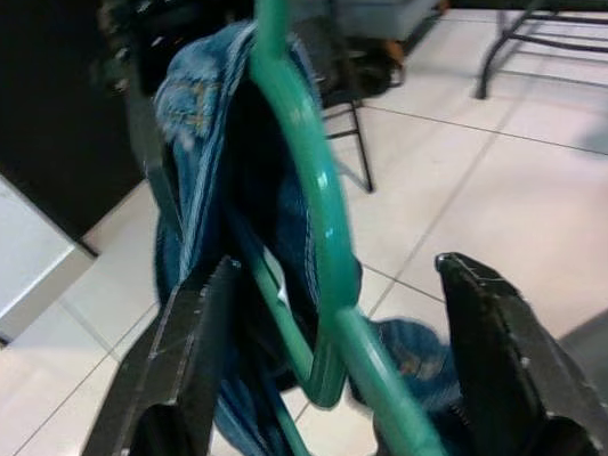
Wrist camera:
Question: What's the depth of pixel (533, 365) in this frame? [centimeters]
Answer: 7

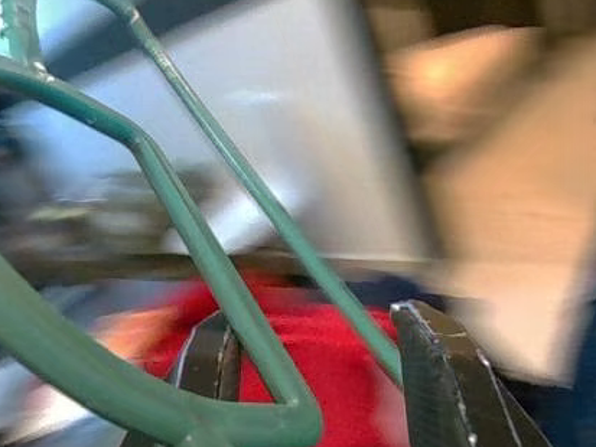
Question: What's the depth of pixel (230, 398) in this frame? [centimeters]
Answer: 8

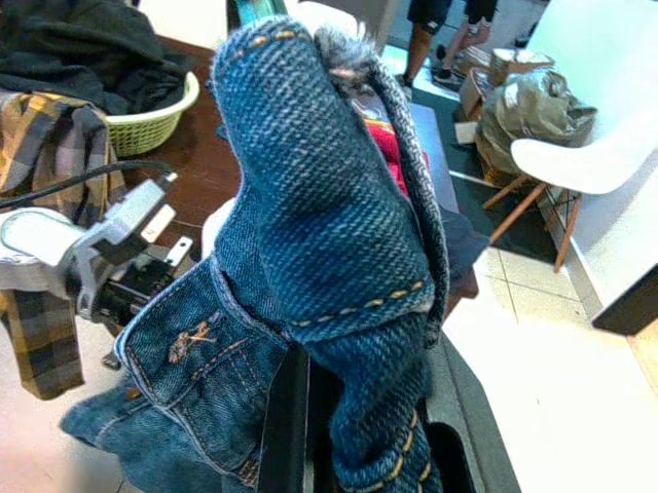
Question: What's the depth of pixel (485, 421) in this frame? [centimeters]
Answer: 7

